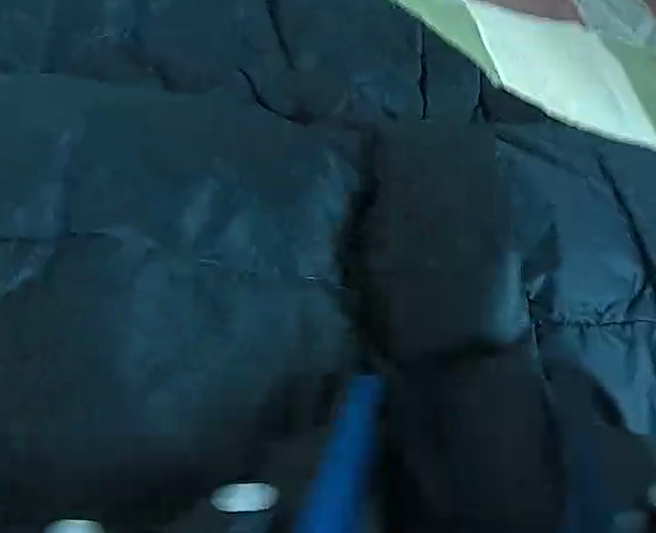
The spot at pixel 119,61 and the black quilted jacket seen at 20,237: which of them is farther from the lens? Answer: spot at pixel 119,61
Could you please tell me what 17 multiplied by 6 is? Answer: 17 multiplied by 6 is 102.
Please estimate how far the black quilted jacket seen at 20,237 lies from the spot at pixel 28,124. Give it in centimeters. Number only. Answer: 4
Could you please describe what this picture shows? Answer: It is a blurry close-up of dark, padded fabric with stitched seams, with a pale green and white item at the top right and a blue object at the bottom.
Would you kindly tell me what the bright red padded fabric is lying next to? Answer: The padded fabric is actually a dark blue-black rather than bright red.
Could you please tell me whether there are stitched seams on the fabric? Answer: Yes, there are.
